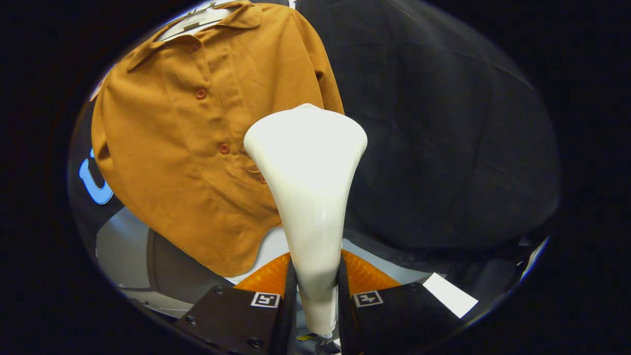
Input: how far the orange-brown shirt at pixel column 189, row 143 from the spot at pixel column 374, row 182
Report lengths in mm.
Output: 734 mm.
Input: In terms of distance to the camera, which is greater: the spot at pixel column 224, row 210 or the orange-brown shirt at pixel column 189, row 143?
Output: The spot at pixel column 224, row 210.
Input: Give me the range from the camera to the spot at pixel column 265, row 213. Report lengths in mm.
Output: 275 mm.
